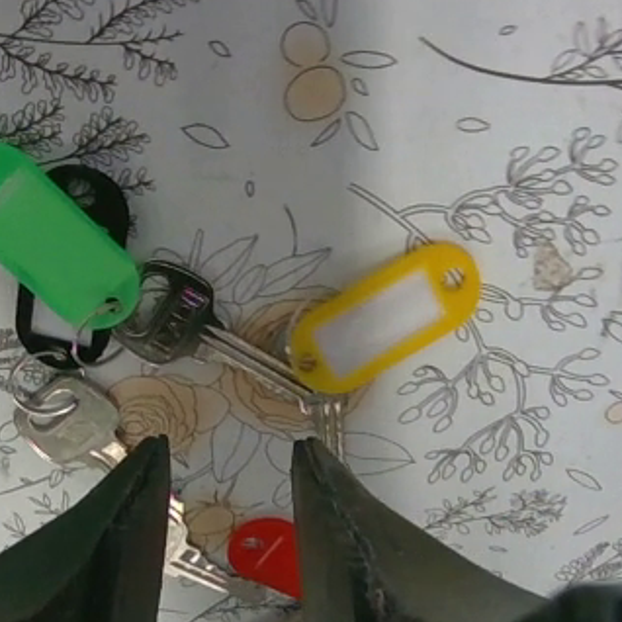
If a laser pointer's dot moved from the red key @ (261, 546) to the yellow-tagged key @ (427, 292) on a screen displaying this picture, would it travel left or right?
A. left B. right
B
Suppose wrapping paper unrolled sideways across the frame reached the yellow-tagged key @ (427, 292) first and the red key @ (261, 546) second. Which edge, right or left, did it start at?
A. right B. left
A
